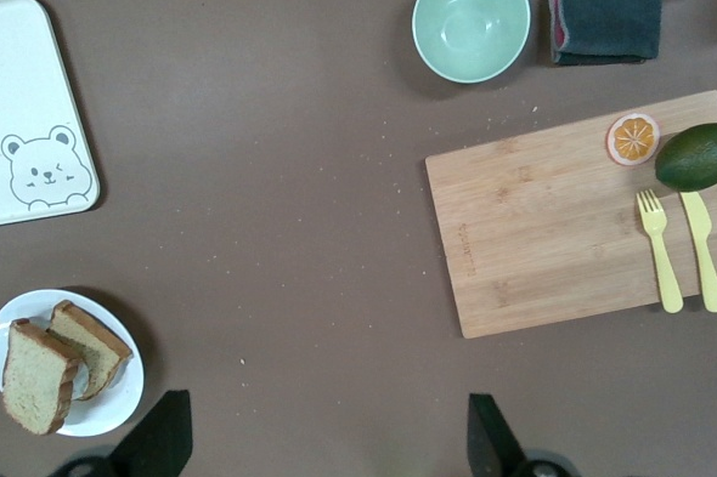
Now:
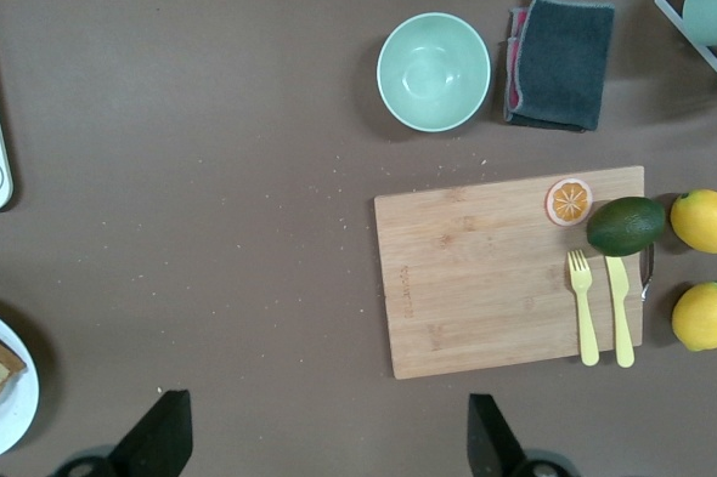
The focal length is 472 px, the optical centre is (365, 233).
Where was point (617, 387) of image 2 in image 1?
[709, 335]
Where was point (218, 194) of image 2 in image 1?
[275, 172]
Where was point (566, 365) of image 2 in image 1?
[647, 314]
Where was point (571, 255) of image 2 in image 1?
[641, 196]
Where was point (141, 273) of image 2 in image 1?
[215, 254]
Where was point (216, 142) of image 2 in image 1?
[269, 123]
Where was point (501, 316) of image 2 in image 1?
[569, 266]
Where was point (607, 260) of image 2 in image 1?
[682, 197]
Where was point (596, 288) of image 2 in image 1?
[672, 229]
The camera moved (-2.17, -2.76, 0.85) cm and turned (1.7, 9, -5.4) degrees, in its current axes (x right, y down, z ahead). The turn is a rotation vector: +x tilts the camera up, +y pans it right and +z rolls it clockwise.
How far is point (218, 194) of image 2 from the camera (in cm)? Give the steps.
In image 1: (275, 172)
Lens distortion: small
Corrected for the turn = (275, 172) rotated by (-1.7, -9, 5.4) degrees = (202, 172)
Disparity in y = 172 − 194 = -22 px
Pixels from centre = 172 − 233 = -61 px
Depth = (focal length × move down − pixels from centre × move ahead) ÷ disparity = (472 × (-2.76) − (-61) × 0.85) ÷ (-22) = (-1302.72 − (-51.85)) ÷ (-22) = -1250.87 ÷ (-22) = 56.9 cm
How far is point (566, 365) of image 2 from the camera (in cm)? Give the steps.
In image 1: (647, 314)
Lens distortion: small
Corrected for the turn = (647, 314) rotated by (-1.7, -9, 5.4) degrees = (547, 343)
Disparity in y = 343 − 365 = -22 px
Pixels from centre = 343 − 233 = 110 px
Depth = (focal length × move down − pixels from centre × move ahead) ÷ disparity = (472 × (-2.76) − 110 × 0.85) ÷ (-22) = (-1302.72 − 93.5) ÷ (-22) = -1396.22 ÷ (-22) = 63.5 cm
